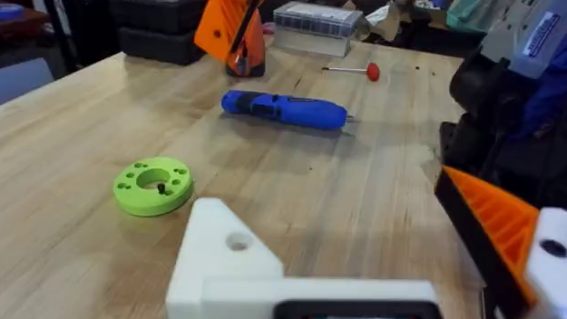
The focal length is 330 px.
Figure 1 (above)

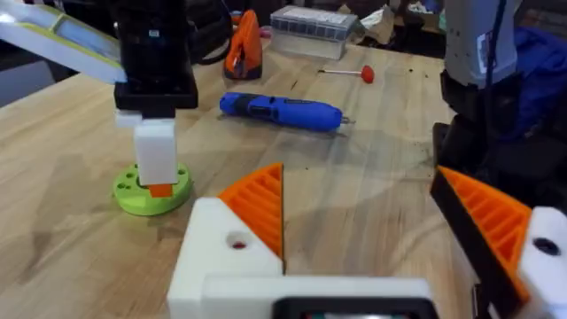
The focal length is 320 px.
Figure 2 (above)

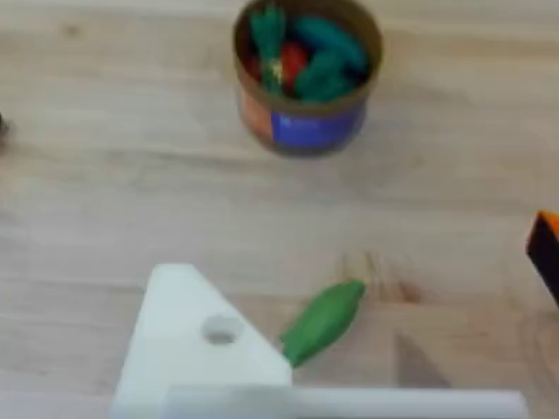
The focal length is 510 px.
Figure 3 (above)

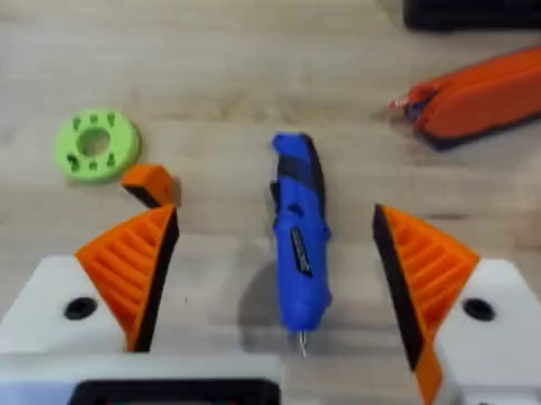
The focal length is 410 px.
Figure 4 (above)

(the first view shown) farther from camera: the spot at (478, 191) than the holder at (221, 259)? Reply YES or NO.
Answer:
YES
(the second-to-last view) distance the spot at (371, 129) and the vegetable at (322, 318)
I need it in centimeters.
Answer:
About 21.9 centimeters
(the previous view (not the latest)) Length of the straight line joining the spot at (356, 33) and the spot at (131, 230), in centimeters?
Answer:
About 28.3 centimeters
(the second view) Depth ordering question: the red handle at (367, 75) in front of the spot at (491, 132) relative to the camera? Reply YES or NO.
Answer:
NO
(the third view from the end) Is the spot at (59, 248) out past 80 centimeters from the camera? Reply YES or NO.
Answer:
NO
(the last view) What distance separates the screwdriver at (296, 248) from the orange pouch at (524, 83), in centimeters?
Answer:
About 26.2 centimeters
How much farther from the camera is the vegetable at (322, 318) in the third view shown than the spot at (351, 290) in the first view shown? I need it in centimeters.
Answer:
31.7 centimeters
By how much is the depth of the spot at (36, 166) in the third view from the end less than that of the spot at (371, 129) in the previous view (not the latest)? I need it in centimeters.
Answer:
11.3 centimeters
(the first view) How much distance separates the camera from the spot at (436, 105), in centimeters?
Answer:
About 63.6 centimeters
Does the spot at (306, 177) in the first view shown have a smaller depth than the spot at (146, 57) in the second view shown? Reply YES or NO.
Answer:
NO
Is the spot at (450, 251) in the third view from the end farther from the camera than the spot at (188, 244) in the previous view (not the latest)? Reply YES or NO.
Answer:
NO
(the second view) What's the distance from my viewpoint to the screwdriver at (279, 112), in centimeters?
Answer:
About 52.1 centimeters
